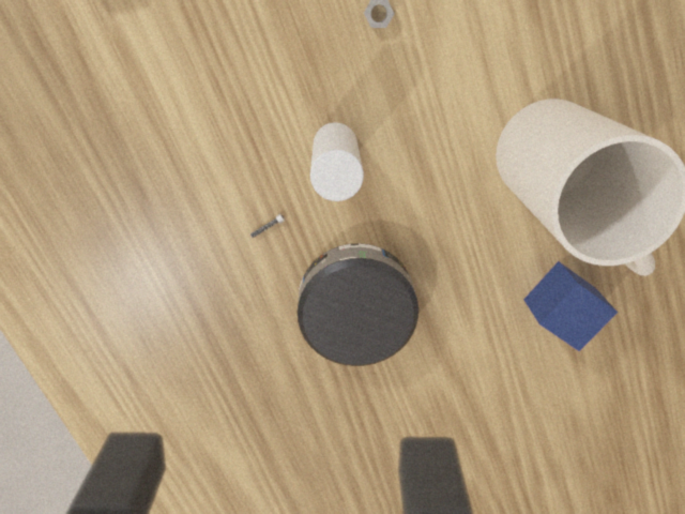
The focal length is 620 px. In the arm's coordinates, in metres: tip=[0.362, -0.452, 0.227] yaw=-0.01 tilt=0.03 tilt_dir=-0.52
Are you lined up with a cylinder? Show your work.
Cylinder: at (336, 163)
Going straight down, the gripper lands at: (314, 126)
Gap right in the picture ≈ 0.013 m
Gap up in the picture ≈ -0.005 m
Picture right, in the arm's axes = (cos(yaw), sin(yaw)) = (cos(-0.01), sin(-0.01)) = (1.000, -0.010)
Picture up, in the arm's axes = (-sin(yaw), cos(yaw)) = (0.010, 1.000)
Move = gap right · picture right + gap up · picture up = 0.013 · (1.000, -0.010) + (-0.005) · (0.010, 1.000) = (0.013, -0.005) m
New position = tip + move = (0.362, -0.452) + (0.013, -0.005) = (0.375, -0.457) m
Distance to move = √(0.013² + (-0.005)²) = 0.014 m
Lined up (within 0.02 m)? 0.014 < 0.02, so yes
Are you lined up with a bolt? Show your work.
Bolt: at (269, 225)
Going straight down, the gripper lands at: (314, 126)
Gap right in the picture ≈ -0.031 m
Gap up in the picture ≈ -0.068 m
Picture right, in the arm's axes = (cos(yaw), sin(yaw)) = (cos(-0.01), sin(-0.01)) = (1.000, -0.010)
Picture up, in the arm's axes = (-sin(yaw), cos(yaw)) = (0.010, 1.000)
Move = gap right · picture right + gap up · picture up = -0.031 · (1.000, -0.010) + (-0.068) · (0.010, 1.000) = (-0.032, -0.068) m
New position = tip + move = (0.362, -0.452) + (-0.032, -0.068) = (0.330, -0.520) m
Distance to move = √((-0.032)² + (-0.068)²) = 0.075 m
Lined up (within 0.02 m)? 0.075 ≥ 0.02, so no
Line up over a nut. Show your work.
Nut: at (385, 19)
Going straight down, the gripper lands at: (314, 126)
Gap right in the picture ≈ 0.043 m
Gap up in the picture ≈ 0.067 m
Picture right, in the arm's axes = (cos(yaw), sin(yaw)) = (cos(-0.01), sin(-0.01)) = (1.000, -0.010)
Picture up, in the arm's axes = (-sin(yaw), cos(yaw)) = (0.010, 1.000)
Move = gap right · picture right + gap up · picture up = 0.043 · (1.000, -0.010) + 0.067 · (0.010, 1.000) = (0.044, 0.067) m
New position = tip + move = (0.362, -0.452) + (0.044, 0.067) = (0.406, -0.385) m
Distance to move = √(0.044² + 0.067²) = 0.080 m
Lined up already (within 0.02 m)? 0.080 ≥ 0.02, so no
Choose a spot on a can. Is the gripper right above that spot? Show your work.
Can: at (356, 305)
Going straight down, the gripper lands at: (314, 126)
Gap right in the picture ≈ 0.030 m
Gap up in the picture ≈ -0.115 m
Picture right, in the arm's axes = (cos(yaw), sin(yaw)) = (cos(-0.01), sin(-0.01)) = (1.000, -0.010)
Picture up, in the arm's axes = (-sin(yaw), cos(yaw)) = (0.010, 1.000)
Move = gap right · picture right + gap up · picture up = 0.030 · (1.000, -0.010) + (-0.115) · (0.010, 1.000) = (0.029, -0.115) m
New position = tip + move = (0.362, -0.452) + (0.029, -0.115) = (0.391, -0.567) m
Distance to move = √(0.029² + (-0.115)²) = 0.119 m
Lined up (within 0.02 m)? 0.119 ≥ 0.02, so no
